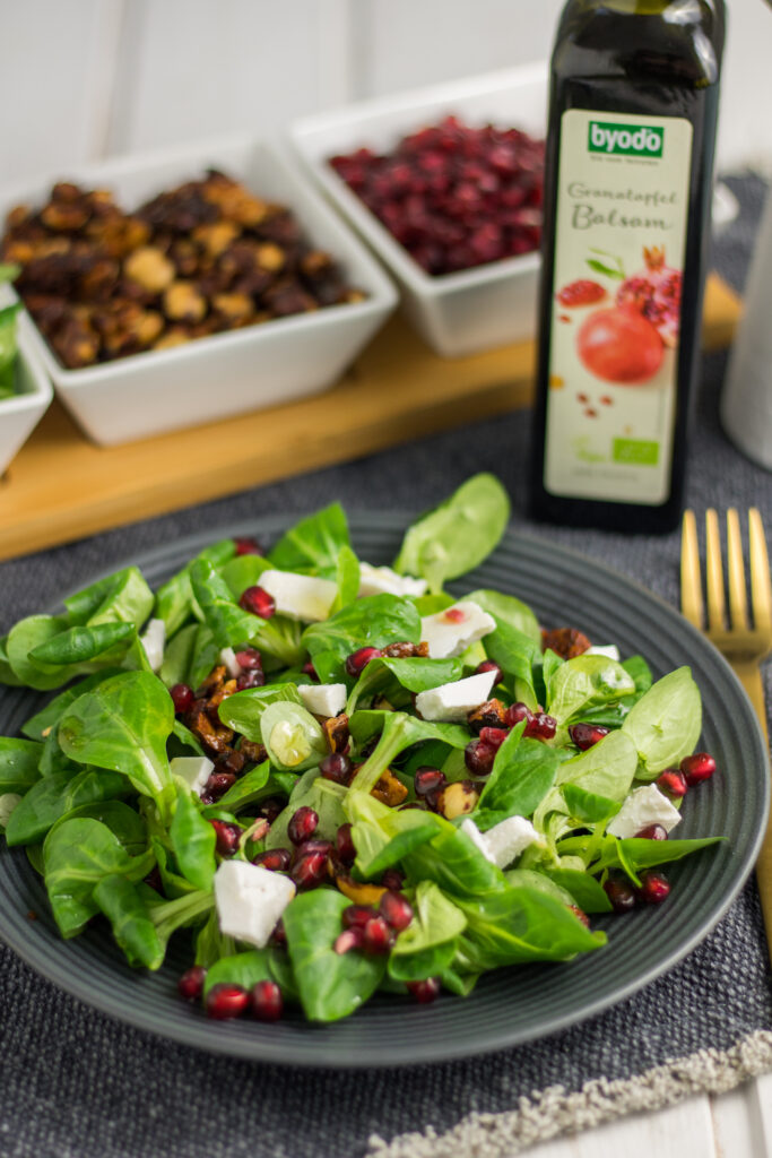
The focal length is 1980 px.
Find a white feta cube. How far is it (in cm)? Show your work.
Location: (250, 900)
Endpoints: (240, 861), (261, 948)
Size in pixels = √((261 - 240)² + (948 - 861)²) = 89 px
Physical size ≈ 2.3 cm
Distance from the camera = focal length · physical size / size in pixels = 1980 · 2.3 / 89 = 51.2 cm
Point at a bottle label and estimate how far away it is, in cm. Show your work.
Location: (617, 303)
Endpoints: (607, 498), (627, 115)
Size in pixels = √((627 - 607)² + (498 - 115)²) = 384 px
Physical size ≈ 12.3 cm
Distance from the camera = focal length · physical size / size in pixels = 1980 · 12.3 / 384 = 63.4 cm
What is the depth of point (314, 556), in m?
0.62
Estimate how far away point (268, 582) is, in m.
0.58
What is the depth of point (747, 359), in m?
0.70
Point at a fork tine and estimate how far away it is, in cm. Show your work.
Location: (736, 573)
Endpoints: (731, 508), (739, 630)
Size in pixels = √((739 - 731)² + (630 - 508)²) = 122 px
Physical size ≈ 4.0 cm
Distance from the camera = focal length · physical size / size in pixels = 1980 · 4.0 / 122 = 64.9 cm
